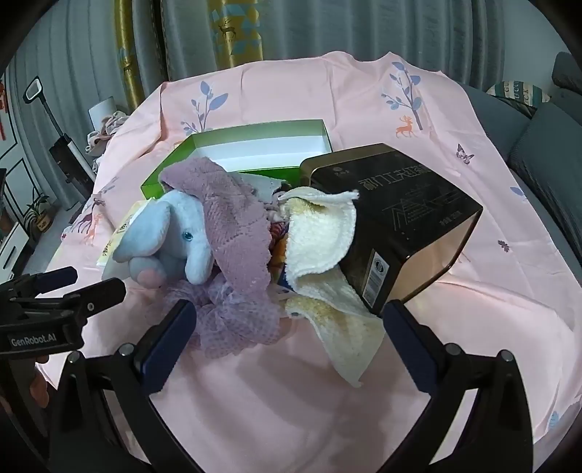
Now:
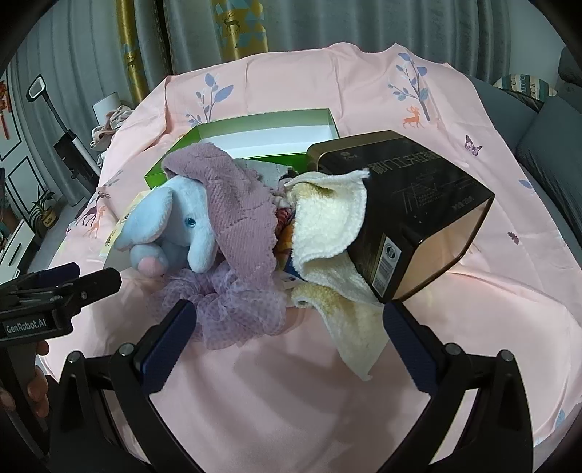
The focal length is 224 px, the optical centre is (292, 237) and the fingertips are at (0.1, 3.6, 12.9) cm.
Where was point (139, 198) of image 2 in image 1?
[135, 208]
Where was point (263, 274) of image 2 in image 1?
[258, 288]
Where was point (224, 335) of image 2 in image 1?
[222, 344]
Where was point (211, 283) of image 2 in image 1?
[208, 294]
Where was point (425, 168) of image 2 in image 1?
[415, 183]
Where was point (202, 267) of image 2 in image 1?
[199, 279]
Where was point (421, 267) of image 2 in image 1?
[411, 277]
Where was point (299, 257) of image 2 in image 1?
[293, 272]
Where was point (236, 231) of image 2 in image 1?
[232, 246]
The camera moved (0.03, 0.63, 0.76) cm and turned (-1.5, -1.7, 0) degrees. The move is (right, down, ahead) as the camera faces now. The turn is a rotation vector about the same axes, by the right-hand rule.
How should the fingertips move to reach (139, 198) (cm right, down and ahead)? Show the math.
In image 1: (135, 208)
Lens distortion: too large to triangulate
Estimated depth ≈ 25.4 cm
Right of the camera ≈ -21.2 cm
Down from the camera ≈ -5.4 cm
Offset = (right, down, depth) − fingertips = (-21.2, -5.4, 25.4) − (0.1, 3.6, 12.9) = (-21.3, -9.0, 12.5) cm
Is that point where the fingertips would close? no
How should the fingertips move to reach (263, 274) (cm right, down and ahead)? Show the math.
In image 1: (258, 288)
Lens distortion: small
Without the rotation = (258, 288) rotated by (1.5, 1.7, 0) degrees = (265, 282)
Disparity in y = 282 − 274 = 8 px, too small to triangulate
Estimated depth ≈ 13.2 cm
Right of the camera = (x − centre x) × depth ÷ focal length = (263 − 292) × 13.2 ÷ 224 = -1.7 cm
Down from the camera = (y − centre y) × depth ÷ focal length = (274 − 237) × 13.2 ÷ 224 = 2.2 cm
Offset = (right, down, depth) − fingertips = (-1.7, 2.2, 13.2) − (0.1, 3.6, 12.9) = (-1.8, -1.4, 0.3) cm
Is that point where the fingertips would close? maybe
